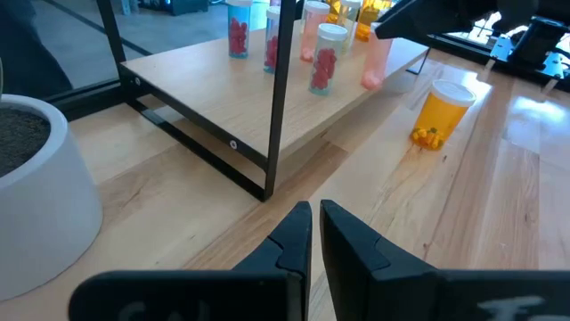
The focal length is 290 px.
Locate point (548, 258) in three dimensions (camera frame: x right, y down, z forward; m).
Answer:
(0.209, 0.076, 0.229)

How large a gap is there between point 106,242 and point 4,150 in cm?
7.4

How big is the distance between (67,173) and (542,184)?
0.416 m

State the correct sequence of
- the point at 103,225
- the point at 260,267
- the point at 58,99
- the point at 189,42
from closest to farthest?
1. the point at 260,267
2. the point at 103,225
3. the point at 58,99
4. the point at 189,42

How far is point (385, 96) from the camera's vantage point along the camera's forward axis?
0.407 metres

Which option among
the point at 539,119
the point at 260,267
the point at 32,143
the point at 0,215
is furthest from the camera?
the point at 539,119

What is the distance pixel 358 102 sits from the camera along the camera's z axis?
11.64 inches

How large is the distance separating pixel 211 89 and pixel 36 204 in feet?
0.523

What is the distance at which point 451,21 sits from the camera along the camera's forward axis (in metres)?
0.243

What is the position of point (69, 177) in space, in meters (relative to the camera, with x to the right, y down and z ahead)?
(-0.116, 0.008, 0.151)

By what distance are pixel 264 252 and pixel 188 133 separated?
237mm

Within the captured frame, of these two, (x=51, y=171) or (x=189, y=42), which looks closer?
(x=51, y=171)

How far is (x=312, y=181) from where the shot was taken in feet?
0.836

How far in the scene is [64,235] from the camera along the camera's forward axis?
0.156 metres

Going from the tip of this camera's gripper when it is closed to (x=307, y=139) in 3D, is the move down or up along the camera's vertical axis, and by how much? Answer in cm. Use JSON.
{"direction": "up", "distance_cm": 3.8}

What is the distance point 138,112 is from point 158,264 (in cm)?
17.7

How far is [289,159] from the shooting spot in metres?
0.272

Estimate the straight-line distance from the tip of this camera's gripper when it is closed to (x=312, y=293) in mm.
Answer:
94

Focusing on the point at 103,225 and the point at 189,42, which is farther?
the point at 189,42

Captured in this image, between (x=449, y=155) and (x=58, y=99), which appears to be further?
(x=449, y=155)

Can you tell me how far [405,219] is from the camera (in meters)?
0.237

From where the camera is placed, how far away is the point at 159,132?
27.4 centimetres

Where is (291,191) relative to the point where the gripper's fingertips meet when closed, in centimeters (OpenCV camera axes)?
(-0.7, 0.4, 13.3)

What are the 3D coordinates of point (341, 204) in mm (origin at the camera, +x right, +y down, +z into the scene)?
(45, 34, 239)

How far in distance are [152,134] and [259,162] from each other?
0.418 ft

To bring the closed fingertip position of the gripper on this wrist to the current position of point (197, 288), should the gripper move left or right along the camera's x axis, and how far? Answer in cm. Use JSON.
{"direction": "left", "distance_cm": 2.1}

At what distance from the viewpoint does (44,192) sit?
0.138m
